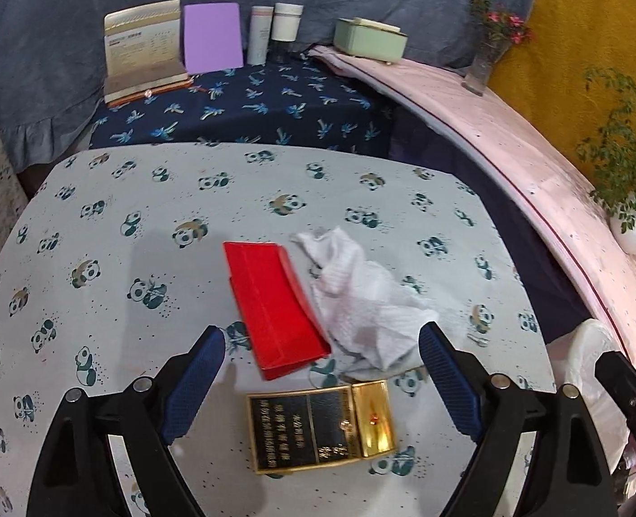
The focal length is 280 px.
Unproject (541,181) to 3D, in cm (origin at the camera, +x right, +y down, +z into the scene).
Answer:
(45.7, -15.3, 41.1)

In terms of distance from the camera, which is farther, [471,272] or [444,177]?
[444,177]

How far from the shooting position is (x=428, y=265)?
262 mm

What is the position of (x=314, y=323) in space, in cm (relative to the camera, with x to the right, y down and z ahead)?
(-0.2, 4.1, 17.1)

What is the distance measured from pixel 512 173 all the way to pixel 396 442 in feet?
1.446

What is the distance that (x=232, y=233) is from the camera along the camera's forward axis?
24.6 centimetres

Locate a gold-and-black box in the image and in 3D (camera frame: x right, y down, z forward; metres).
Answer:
(321, 426), at (0.002, 0.106, 0.152)

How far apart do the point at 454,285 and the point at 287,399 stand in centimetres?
19.2

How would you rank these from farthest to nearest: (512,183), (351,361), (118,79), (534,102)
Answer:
(534,102), (118,79), (512,183), (351,361)

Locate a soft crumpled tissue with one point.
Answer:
[363,298]

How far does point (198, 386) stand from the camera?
0.083 m

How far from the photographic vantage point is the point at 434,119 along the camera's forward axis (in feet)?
1.504

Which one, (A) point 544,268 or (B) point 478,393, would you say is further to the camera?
(A) point 544,268

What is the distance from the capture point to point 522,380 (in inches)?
7.76

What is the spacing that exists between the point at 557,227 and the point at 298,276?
0.411 meters

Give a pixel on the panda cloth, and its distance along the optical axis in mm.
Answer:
(139, 190), 260 mm

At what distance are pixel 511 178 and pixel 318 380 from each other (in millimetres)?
432

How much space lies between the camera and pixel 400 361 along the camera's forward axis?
16.5cm

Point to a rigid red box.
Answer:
(274,306)

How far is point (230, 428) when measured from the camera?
0.497 ft

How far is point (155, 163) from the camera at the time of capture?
0.290m
